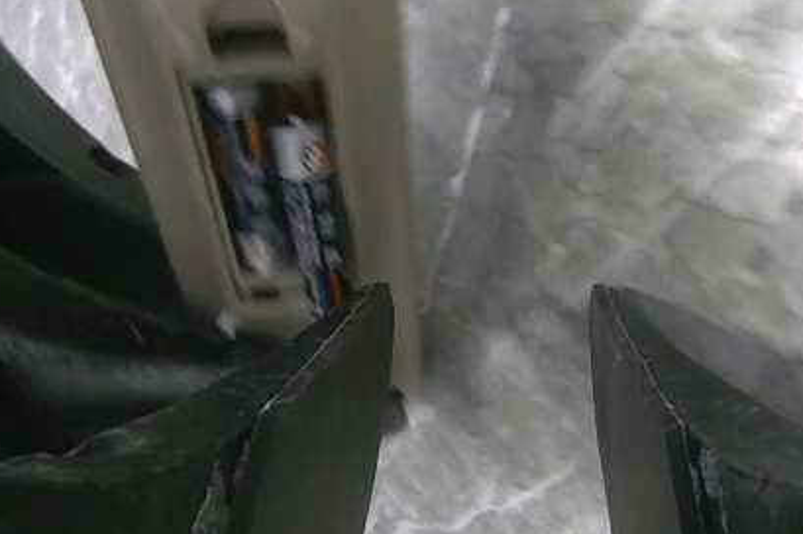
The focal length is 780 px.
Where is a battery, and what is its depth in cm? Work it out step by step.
Pixel: (269, 132)
Edge pixels: (223, 206), (338, 187)
Span in the image = sqrt((338 - 223)^2 + (206 - 187)^2) = 117 px
True span ≈ 2.1 cm
Depth = focal length * true span / span in the image = 780 * 2.1 / 117 = 14.0 cm
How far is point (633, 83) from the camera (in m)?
0.14
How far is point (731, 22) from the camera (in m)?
0.12
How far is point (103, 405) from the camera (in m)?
0.14
